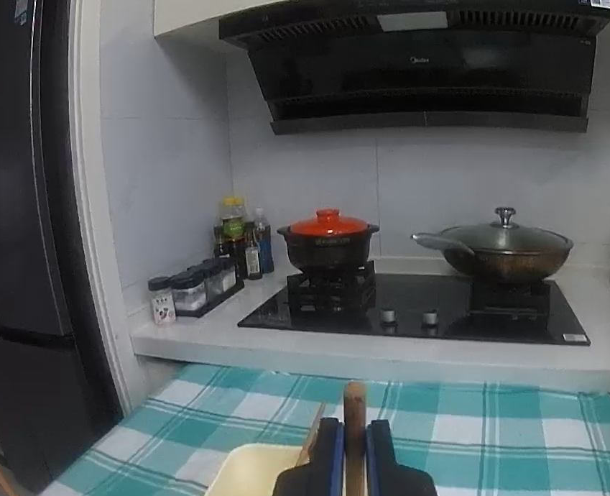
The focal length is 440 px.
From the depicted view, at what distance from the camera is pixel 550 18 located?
2.419 feet

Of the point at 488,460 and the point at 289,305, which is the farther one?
the point at 289,305

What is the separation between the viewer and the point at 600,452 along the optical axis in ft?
1.555

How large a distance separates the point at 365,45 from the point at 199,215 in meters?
0.631

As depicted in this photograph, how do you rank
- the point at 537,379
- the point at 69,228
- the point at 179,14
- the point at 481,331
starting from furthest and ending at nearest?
the point at 179,14 > the point at 69,228 > the point at 481,331 > the point at 537,379

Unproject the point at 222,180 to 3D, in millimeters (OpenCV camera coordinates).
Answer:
(-255, -212, 1340)

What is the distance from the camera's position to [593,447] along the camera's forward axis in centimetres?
48.8

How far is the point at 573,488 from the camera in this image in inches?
16.57

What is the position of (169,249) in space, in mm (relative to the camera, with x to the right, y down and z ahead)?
(-346, -2, 1092)

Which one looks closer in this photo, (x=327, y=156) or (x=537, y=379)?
(x=537, y=379)

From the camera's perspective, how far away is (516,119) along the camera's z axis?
1024 millimetres

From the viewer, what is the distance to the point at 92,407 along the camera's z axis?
0.980m

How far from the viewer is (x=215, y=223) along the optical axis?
4.261 ft

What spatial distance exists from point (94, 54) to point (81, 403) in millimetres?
836

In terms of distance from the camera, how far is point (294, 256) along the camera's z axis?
3.448 ft

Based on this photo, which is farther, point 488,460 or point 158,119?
point 158,119

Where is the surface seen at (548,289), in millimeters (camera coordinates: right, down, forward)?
(515, 75, 835)

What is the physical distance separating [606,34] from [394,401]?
1096mm

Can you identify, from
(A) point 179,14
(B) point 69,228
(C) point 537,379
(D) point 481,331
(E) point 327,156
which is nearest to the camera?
(C) point 537,379

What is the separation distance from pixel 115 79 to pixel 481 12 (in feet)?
2.607

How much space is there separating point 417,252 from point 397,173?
0.775ft

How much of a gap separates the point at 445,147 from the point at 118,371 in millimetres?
1010

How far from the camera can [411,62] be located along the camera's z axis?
987mm
